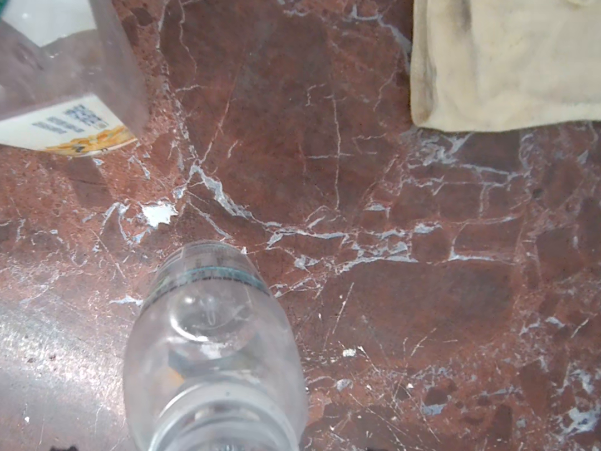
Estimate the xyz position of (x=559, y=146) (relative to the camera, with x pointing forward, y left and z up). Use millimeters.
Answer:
(294, -164, 47)

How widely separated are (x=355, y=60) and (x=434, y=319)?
0.169 m

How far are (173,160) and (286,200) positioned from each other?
0.247ft

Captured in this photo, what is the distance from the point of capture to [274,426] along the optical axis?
0.093 meters

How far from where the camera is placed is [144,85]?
0.685 feet

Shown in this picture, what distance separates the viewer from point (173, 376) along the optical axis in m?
0.102

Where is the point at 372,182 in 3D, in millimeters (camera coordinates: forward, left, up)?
(261, -43, 25)

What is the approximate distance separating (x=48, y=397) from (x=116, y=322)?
68 mm

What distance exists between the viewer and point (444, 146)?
272 millimetres

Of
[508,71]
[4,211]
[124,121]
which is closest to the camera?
[124,121]

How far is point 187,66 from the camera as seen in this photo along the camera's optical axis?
22.2cm

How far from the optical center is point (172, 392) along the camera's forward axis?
0.098m

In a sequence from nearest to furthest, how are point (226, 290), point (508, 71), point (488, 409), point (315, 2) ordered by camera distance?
point (226, 290)
point (315, 2)
point (508, 71)
point (488, 409)

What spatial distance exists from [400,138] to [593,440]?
26.7cm

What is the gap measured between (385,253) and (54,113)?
215mm

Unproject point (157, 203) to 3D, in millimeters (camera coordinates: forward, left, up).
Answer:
(224, 90, 13)

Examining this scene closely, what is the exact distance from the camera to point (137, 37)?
8.35 inches

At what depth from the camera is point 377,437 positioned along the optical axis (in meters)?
0.283

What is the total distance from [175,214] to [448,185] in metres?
0.180

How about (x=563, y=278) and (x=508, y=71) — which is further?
(x=563, y=278)

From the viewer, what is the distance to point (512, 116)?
27.6 cm
